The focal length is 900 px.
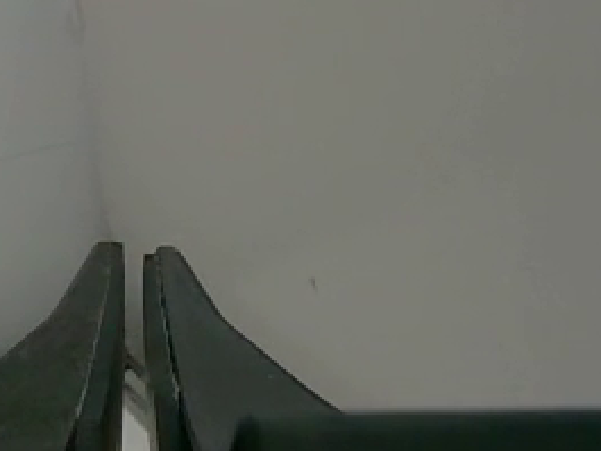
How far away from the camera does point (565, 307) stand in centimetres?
41.5

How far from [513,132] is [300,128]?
5.87 inches

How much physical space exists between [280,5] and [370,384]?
22.6cm

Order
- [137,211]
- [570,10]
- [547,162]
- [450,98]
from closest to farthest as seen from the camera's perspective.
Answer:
[570,10] → [547,162] → [450,98] → [137,211]

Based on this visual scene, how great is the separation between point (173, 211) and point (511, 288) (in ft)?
1.00

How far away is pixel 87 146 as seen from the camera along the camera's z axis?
2.438ft

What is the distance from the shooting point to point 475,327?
464 mm

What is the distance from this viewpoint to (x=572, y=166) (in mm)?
389

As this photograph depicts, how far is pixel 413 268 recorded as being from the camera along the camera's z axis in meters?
0.48

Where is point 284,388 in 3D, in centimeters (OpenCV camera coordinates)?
(-0.2, 1.6, 9.3)

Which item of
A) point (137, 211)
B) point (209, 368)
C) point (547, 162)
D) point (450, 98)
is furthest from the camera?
point (137, 211)

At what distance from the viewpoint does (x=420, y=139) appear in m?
0.45

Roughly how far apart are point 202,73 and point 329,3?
139mm

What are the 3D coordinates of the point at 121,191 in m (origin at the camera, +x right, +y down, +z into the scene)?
(-0.148, -0.028, 0.730)

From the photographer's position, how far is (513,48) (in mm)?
390

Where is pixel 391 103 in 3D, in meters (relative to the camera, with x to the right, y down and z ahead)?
(0.044, -0.062, 0.458)

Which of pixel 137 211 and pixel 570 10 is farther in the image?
pixel 137 211

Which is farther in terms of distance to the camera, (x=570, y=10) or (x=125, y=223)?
(x=125, y=223)

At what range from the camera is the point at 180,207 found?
0.66m

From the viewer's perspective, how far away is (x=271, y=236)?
58.1 cm

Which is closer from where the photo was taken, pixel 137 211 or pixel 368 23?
pixel 368 23

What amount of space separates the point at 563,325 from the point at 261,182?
21.5 cm

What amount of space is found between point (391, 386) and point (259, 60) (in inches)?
7.96
